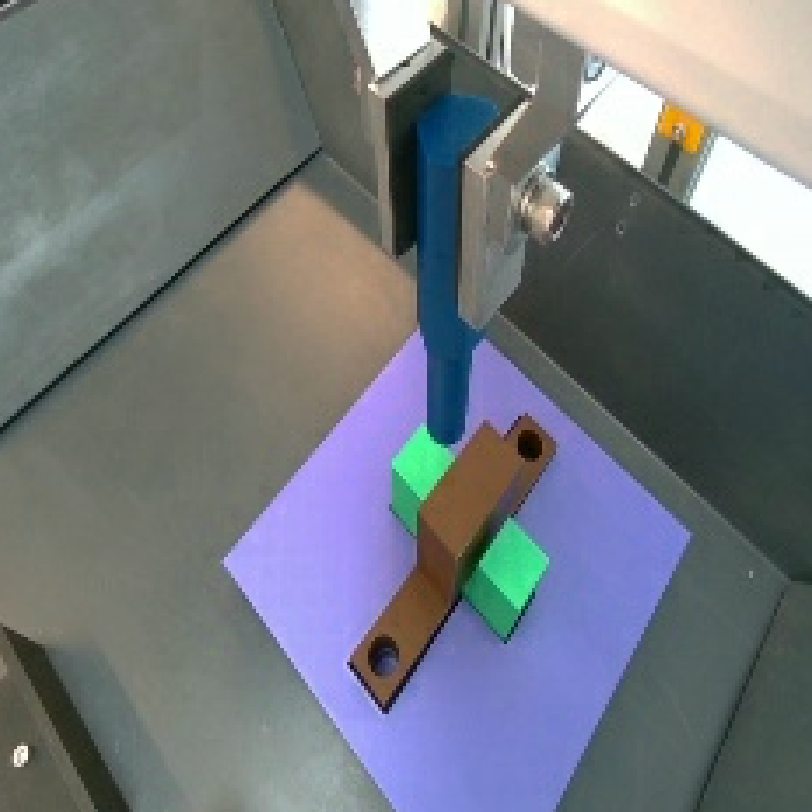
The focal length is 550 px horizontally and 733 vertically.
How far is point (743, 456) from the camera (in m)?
0.412
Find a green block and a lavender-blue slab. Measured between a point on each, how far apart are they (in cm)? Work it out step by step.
Green block: at (509, 572), depth ≈ 31.1 cm
Lavender-blue slab: at (484, 726), depth ≈ 32.8 cm
Offset across the image ≈ 7.6 cm
Depth offset = 32.8 - 31.1 = 1.7 cm
Total distance = sqrt(offset across the image^2 + depth offset^2) = sqrt(7.6^2 + 1.7^2) = 7.8 cm
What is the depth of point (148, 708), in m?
0.378
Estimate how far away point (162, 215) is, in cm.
52.0
